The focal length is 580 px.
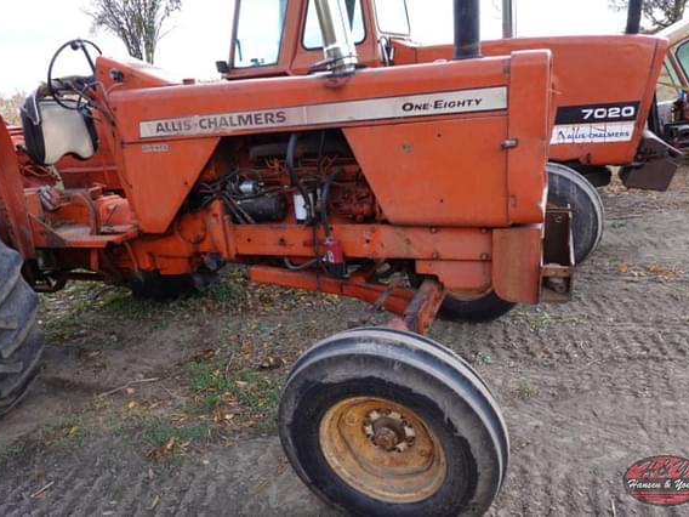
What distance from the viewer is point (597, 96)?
4.97 metres

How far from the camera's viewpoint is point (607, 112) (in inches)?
197

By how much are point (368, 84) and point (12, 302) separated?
1.93 meters

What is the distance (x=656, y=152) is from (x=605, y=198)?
6.32 feet

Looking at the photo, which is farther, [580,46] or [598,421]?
[580,46]

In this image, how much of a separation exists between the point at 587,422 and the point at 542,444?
11.8 inches

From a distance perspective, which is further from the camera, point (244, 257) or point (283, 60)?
point (283, 60)

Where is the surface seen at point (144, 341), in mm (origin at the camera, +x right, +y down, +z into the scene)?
(-1351, 562, 3906)

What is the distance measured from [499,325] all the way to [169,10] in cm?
2030

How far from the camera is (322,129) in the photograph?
8.33 ft

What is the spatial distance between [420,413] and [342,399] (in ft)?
0.95

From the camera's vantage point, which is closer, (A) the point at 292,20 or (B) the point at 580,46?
(A) the point at 292,20

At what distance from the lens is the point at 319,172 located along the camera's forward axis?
2.70 meters

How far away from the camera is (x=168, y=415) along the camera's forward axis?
298 centimetres

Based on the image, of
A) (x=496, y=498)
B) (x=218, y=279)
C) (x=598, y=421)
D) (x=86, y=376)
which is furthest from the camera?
(x=218, y=279)

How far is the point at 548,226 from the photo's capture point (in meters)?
2.89

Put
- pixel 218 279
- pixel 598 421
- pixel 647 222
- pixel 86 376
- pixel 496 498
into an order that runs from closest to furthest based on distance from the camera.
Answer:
pixel 496 498 < pixel 598 421 < pixel 86 376 < pixel 218 279 < pixel 647 222

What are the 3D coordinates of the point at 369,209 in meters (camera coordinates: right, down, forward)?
(0.12, -0.23, 2.71)

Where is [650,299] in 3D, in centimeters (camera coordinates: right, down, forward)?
(211, 28, 402)

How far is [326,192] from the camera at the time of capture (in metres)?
2.65

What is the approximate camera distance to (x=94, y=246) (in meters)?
3.08

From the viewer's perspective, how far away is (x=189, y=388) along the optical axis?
10.7 ft

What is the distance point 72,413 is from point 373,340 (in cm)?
189
